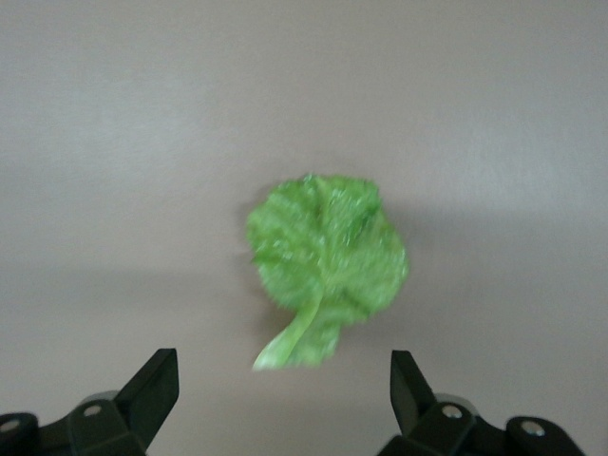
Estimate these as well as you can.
which way in the cam pic up or down so the jaws face the leaf seen at [330, 258]
up
Where along the depth axis is the leaf seen at [330, 258], counting from the camera? I need it in inches.
11.1 in
How much do the fingers need to go left or right to get in line with the leaf seen at [330, 258]? I need it in inches.
right 1.1 in
